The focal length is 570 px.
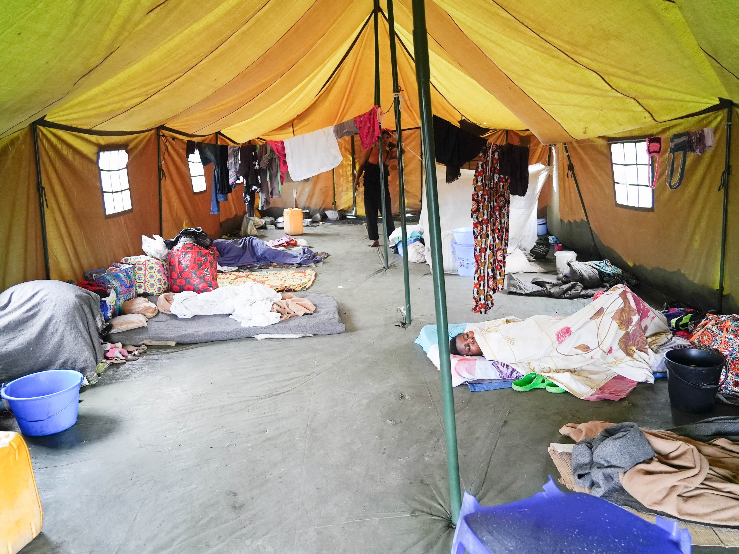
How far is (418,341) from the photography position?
4.72m

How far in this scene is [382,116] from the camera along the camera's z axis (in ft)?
23.9

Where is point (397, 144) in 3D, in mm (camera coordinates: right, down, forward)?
(268, -1288, 5497)

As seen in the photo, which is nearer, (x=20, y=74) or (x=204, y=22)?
(x=20, y=74)

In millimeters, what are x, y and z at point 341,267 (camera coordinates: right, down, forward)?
(-394, -137, 7979)

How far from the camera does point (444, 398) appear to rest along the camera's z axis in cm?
244

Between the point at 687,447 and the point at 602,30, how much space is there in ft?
7.00

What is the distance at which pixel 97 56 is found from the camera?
9.45 feet

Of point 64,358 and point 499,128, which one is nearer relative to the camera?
point 64,358

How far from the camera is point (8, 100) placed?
9.32 ft

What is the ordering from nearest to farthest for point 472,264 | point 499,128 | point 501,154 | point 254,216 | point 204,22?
point 204,22, point 501,154, point 472,264, point 499,128, point 254,216

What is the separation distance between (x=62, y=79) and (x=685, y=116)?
445cm

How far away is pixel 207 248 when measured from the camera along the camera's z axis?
7658 mm

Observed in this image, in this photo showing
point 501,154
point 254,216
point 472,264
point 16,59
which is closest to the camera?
point 16,59

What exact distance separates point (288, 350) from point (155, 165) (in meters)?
4.32

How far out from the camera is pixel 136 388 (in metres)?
4.08

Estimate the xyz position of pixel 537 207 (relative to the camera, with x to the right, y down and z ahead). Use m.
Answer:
(2.37, -0.98, 8.02)

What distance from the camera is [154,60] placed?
12.5 ft

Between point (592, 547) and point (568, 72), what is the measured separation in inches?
137

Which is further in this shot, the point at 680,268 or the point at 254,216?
the point at 254,216

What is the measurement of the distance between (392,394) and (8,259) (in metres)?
3.18

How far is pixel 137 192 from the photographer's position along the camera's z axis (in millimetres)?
7198

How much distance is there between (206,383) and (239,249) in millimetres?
4473
